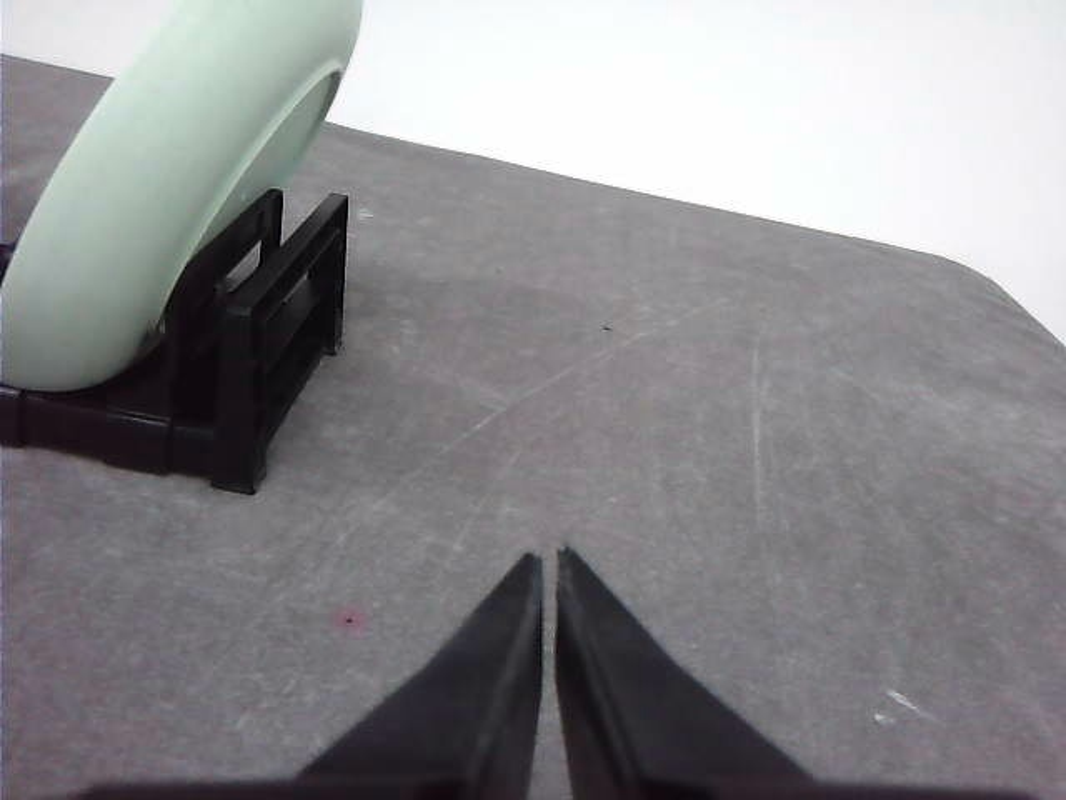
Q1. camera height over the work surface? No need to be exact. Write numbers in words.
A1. twenty-one centimetres

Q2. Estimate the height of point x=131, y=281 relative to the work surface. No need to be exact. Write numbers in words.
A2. nine centimetres

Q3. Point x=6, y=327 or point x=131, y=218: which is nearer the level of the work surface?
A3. point x=6, y=327

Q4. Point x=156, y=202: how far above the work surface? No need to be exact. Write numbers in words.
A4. twelve centimetres

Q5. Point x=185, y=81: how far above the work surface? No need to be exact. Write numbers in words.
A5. fifteen centimetres

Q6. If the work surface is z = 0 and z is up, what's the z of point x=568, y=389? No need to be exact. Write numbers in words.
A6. zero centimetres

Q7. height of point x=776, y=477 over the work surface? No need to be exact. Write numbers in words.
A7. zero centimetres

